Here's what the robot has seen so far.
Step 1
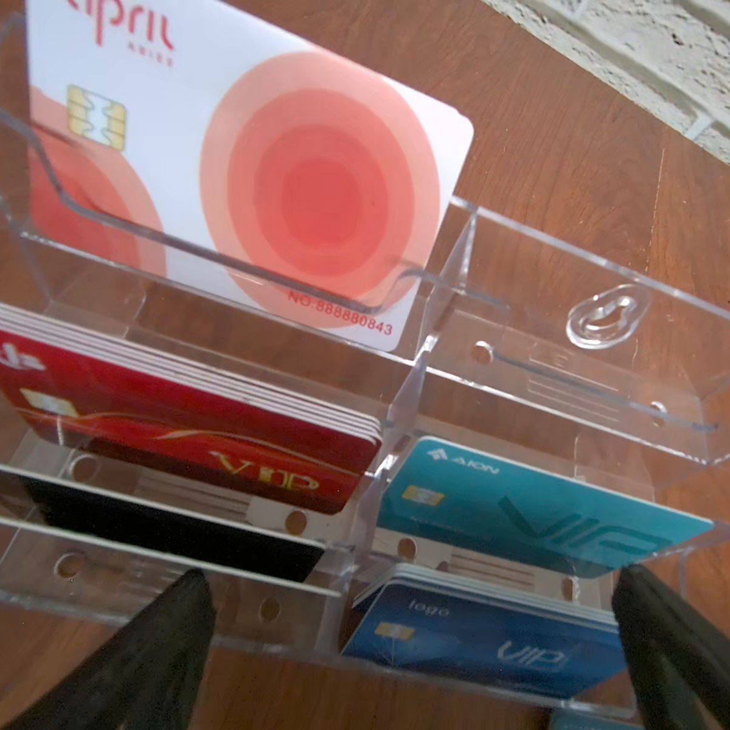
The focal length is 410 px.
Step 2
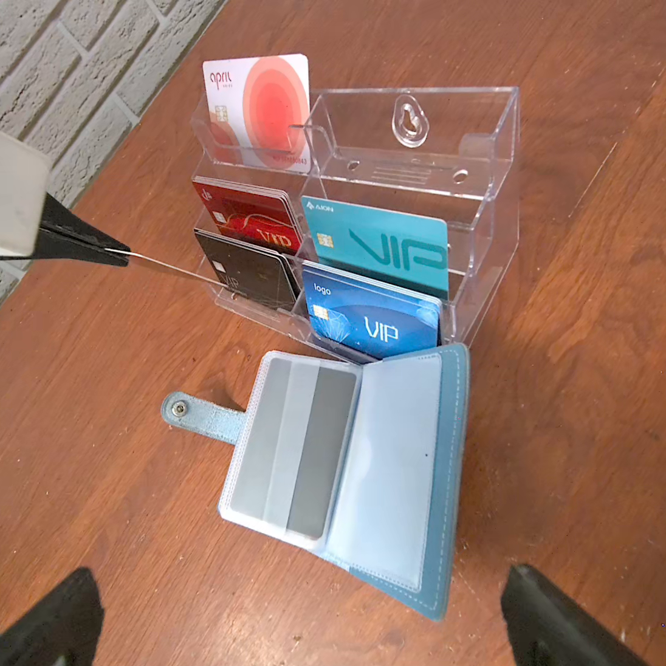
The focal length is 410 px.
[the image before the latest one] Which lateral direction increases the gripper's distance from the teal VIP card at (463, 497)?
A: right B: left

B

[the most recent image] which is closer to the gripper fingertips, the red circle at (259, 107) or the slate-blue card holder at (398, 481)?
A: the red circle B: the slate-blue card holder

B

